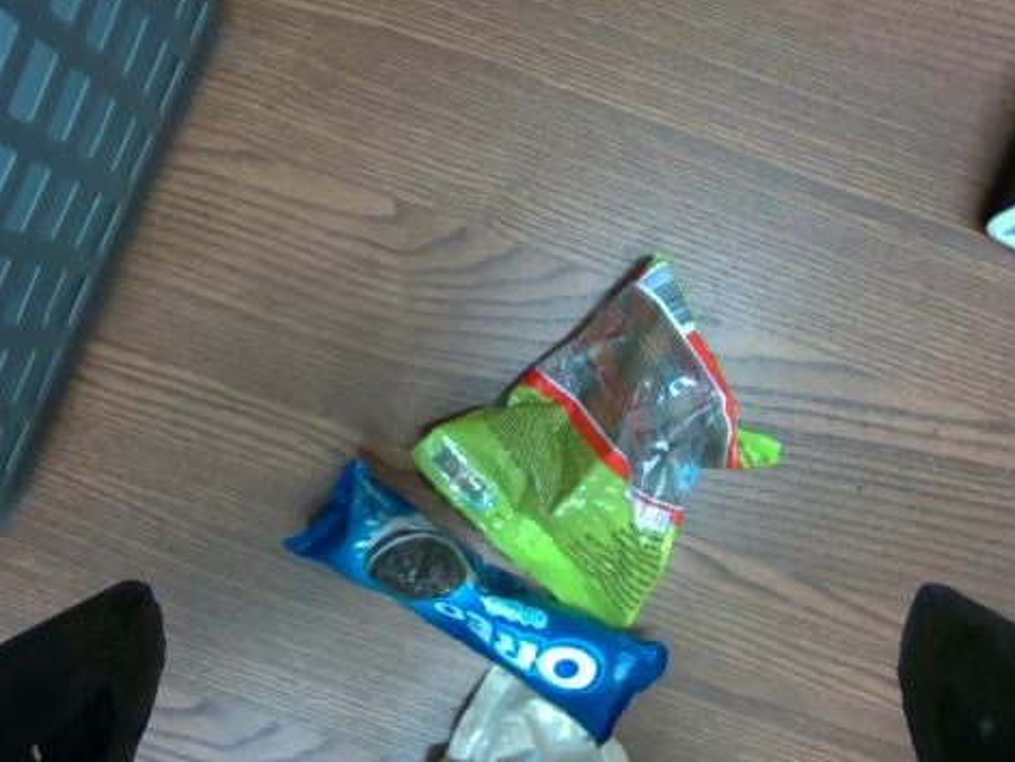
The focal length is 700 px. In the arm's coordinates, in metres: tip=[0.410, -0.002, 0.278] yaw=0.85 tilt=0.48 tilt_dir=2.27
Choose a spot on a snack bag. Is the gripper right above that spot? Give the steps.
Snack bag: pixel (569, 463)
Spot straight below the gripper: (477, 453)
Error right in the image ≈ 0.045 m
Error up in the image ≈ -0.004 m
Image right, in the arm's axes = (cos(yaw), sin(yaw)) = (cos(0.85), sin(0.85)) = (0.660, 0.751)
Image up, in the arm's axes = (-sin(yaw), cos(yaw)) = (-0.751, 0.660)
Move = error right × image right + error up × image up = 0.045 × (0.660, 0.751) + (-0.004) × (-0.751, 0.660) = (0.033, 0.031) m
New position = tip + move = (0.410, -0.002) + (0.033, 0.031) = (0.443, 0.029) m
Distance to move = √(0.033² + 0.031²) = 0.045 m
Lined up (within 0.02 m)? 0.045 ≥ 0.02, so no
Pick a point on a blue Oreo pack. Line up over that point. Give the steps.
Blue Oreo pack: pixel (588, 665)
Spot straight below the gripper: (477, 453)
Error right in the image ≈ 0.055 m
Error up in the image ≈ -0.103 m
Image right, in the arm's axes = (cos(yaw), sin(yaw)) = (cos(0.85), sin(0.85)) = (0.660, 0.751)
Image up, in the arm's axes = (-sin(yaw), cos(yaw)) = (-0.751, 0.660)
Move = error right × image right + error up × image up = 0.055 × (0.660, 0.751) + (-0.103) × (-0.751, 0.660) = (0.114, -0.027) m
New position = tip + move = (0.410, -0.002) + (0.114, -0.027) = (0.524, -0.029) m
Distance to move = √(0.114² + (-0.027)²) = 0.117 m
Already lined up (within 0.02 m)? 0.117 ≥ 0.02, so no
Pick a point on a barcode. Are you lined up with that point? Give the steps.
Barcode: pixel (659, 286)
Spot straight below the gripper: (477, 453)
Error right in the image ≈ 0.091 m
Error up in the image ≈ 0.085 m
Image right, in the arm's axes = (cos(yaw), sin(yaw)) = (cos(0.85), sin(0.85)) = (0.660, 0.751)
Image up, in the arm's axes = (-sin(yaw), cos(yaw)) = (-0.751, 0.660)
Move = error right × image right + error up × image up = 0.091 × (0.660, 0.751) + 0.085 × (-0.751, 0.660) = (-0.004, 0.124) m
New position = tip + move = (0.410, -0.002) + (-0.004, 0.124) = (0.406, 0.122) m
Distance to move = √((-0.004)² + 0.124²) = 0.124 m
Lined up (within 0.02 m)? 0.124 ≥ 0.02, so no
